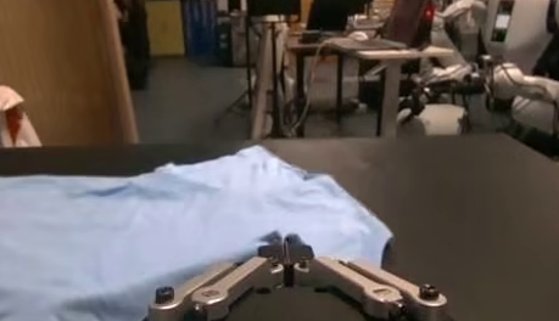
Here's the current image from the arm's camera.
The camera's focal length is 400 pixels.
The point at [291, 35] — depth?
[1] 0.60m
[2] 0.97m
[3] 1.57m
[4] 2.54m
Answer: 4
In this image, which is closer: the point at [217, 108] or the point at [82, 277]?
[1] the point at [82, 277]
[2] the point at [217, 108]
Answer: 1
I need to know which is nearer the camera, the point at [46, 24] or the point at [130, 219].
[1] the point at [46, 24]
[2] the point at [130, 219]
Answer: 2
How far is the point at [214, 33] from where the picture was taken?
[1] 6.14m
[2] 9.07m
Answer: 1
